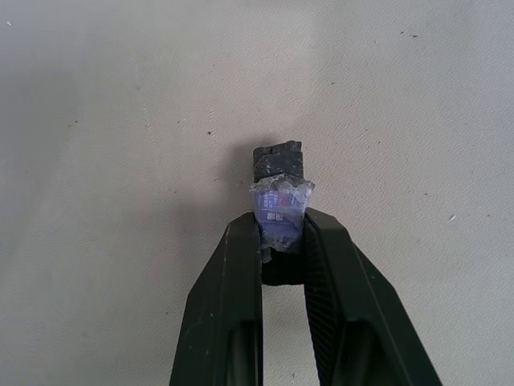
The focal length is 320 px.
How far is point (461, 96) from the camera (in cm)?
11.5
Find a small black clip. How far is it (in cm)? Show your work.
Pixel: (279, 170)
Edges: (253, 163), (302, 159)
Size in the image = √((302 - 253)² + (163 - 159)²) = 49 px
True size ≈ 1.5 cm
Distance = focal length × true size / size in the image = 320 × 1.5 / 49 = 9.8 cm
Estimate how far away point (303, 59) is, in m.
0.117
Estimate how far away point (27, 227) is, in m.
0.112
